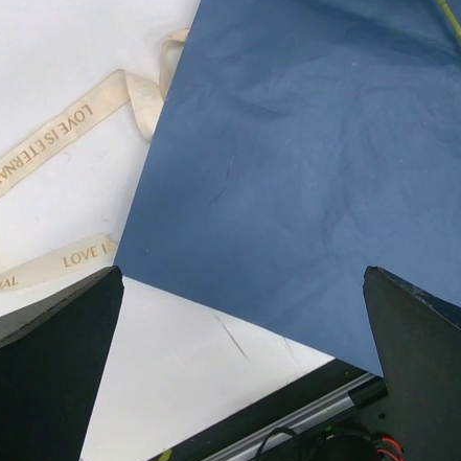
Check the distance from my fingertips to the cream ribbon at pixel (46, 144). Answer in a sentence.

The distance separating the cream ribbon at pixel (46, 144) from the fingertips is 28.0 cm.

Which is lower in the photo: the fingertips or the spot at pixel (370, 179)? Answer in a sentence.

In the photo, the fingertips appear lower than the spot at pixel (370, 179).

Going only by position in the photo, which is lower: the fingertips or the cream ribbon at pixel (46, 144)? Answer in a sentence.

The fingertips are lower in the photo.

